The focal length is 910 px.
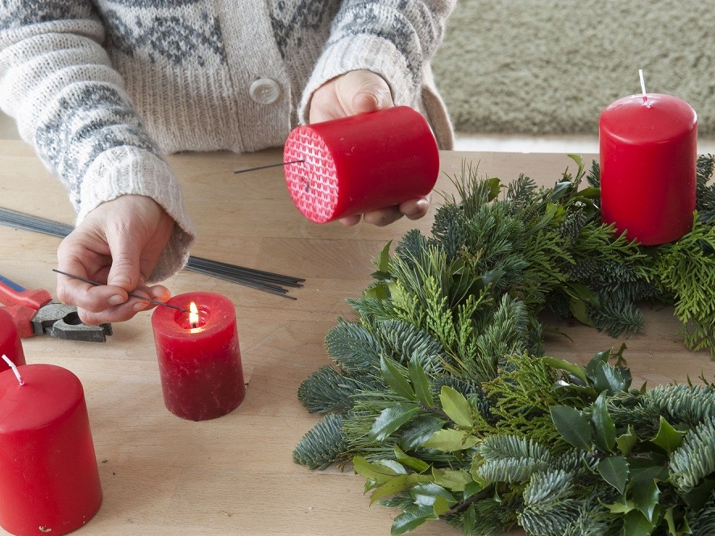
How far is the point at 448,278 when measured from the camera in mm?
807

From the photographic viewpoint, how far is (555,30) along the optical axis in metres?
2.69

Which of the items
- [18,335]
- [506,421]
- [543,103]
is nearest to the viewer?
[506,421]

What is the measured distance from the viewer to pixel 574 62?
2577mm

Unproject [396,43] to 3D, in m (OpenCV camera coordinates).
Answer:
(0.05, -0.27, 1.09)

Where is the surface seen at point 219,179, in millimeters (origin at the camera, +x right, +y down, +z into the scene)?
(-178, -114, 1171)

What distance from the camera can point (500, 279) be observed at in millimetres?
830

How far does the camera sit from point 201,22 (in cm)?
117

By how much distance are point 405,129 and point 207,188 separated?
1.26 ft

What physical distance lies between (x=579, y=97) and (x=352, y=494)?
194 centimetres

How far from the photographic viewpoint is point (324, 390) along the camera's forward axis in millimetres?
804

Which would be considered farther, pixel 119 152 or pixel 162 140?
pixel 162 140

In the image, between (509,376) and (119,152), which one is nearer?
(509,376)

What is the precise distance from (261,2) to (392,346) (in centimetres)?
57

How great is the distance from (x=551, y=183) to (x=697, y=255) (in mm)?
268

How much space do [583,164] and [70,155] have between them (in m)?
0.56

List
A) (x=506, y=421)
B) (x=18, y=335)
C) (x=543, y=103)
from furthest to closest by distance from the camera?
(x=543, y=103), (x=18, y=335), (x=506, y=421)

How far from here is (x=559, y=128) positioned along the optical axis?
2.38 m

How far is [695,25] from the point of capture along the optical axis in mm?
2657

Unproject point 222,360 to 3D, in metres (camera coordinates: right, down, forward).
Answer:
(-0.12, 0.08, 0.80)

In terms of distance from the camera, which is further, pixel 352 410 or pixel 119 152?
pixel 119 152

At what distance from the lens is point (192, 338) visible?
2.54ft

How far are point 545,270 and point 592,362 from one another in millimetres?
173
